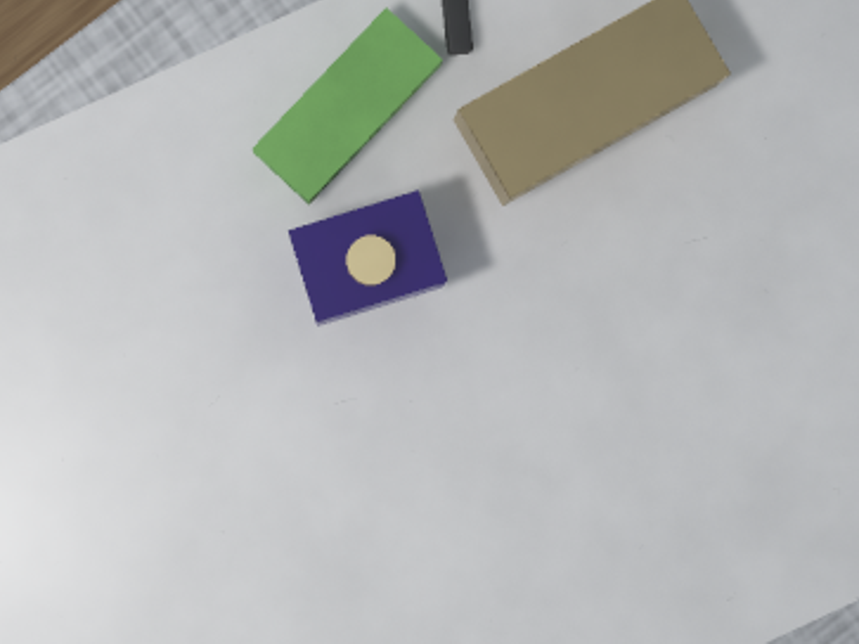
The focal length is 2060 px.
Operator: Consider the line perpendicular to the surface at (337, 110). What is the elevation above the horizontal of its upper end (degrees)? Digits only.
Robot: 90
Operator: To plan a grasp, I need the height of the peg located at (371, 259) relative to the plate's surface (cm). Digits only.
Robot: 1
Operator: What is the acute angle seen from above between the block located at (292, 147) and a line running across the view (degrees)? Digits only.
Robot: 47
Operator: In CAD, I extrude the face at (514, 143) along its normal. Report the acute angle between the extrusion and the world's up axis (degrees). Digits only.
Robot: 0
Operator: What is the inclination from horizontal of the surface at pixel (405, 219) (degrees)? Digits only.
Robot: 0
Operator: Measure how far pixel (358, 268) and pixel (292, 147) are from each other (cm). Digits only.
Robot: 9
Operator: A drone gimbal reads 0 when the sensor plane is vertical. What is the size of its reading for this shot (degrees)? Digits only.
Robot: 87
